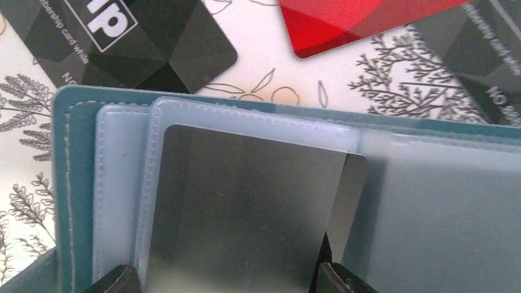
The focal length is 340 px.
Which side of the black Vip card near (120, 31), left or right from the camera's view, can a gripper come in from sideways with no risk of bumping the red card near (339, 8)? Left
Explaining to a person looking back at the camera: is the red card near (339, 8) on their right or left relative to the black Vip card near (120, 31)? Left
